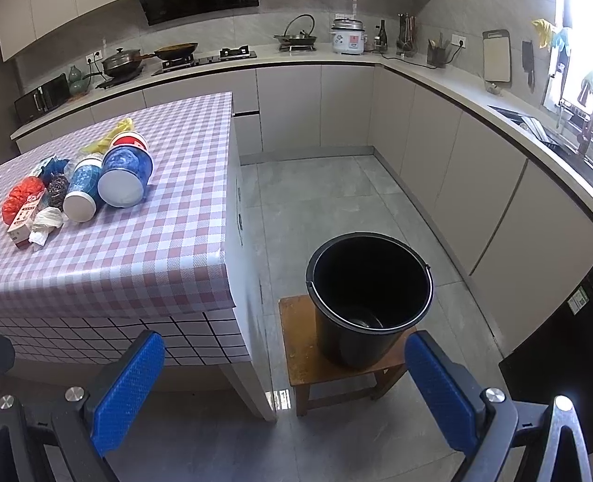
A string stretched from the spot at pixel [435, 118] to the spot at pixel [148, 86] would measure 1.8 meters.
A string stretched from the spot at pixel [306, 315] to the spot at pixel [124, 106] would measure 1.9 meters.
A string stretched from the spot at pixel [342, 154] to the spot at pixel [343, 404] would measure 1.8 meters.
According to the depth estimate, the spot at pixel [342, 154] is 2.2 meters from the camera.
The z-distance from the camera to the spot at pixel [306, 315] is 0.7 meters.
